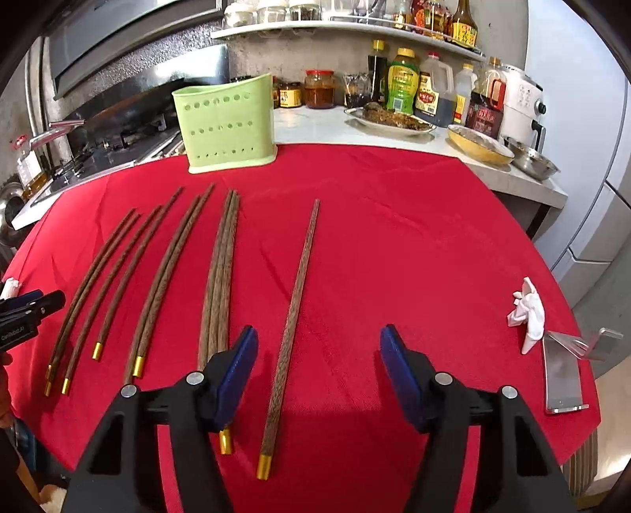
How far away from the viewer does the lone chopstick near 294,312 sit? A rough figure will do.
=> Roughly 7 inches
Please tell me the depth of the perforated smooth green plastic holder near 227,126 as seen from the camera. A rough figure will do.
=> Roughly 11 inches
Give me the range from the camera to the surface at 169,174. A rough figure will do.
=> Roughly 13 inches
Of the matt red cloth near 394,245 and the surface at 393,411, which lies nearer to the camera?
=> The surface at 393,411
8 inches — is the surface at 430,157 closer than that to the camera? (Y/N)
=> N
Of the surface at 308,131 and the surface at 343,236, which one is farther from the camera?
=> The surface at 308,131
